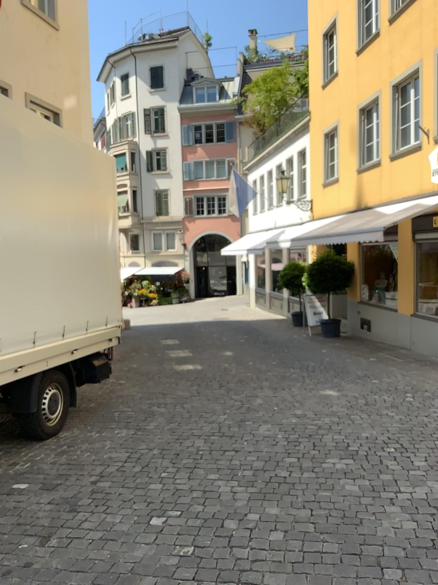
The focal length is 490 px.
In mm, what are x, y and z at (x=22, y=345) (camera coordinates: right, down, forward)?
(-1744, 479, 4344)

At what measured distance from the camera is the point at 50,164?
4887mm

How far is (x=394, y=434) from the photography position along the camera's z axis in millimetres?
4578

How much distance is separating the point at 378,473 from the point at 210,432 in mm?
1740

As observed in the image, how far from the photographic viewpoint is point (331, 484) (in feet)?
11.4

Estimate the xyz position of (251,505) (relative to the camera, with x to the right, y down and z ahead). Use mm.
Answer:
(202, 1393, 3197)

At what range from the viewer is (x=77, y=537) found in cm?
292

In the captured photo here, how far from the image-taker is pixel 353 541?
270 centimetres

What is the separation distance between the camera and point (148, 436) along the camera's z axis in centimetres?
480

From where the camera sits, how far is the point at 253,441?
14.8ft

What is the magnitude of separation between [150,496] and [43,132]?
11.4ft

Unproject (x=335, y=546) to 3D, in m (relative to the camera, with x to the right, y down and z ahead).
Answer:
(0.63, 1.38, 2.66)

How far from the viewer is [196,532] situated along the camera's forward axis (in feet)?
9.43

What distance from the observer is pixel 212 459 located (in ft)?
13.4

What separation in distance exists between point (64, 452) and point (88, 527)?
5.06 feet
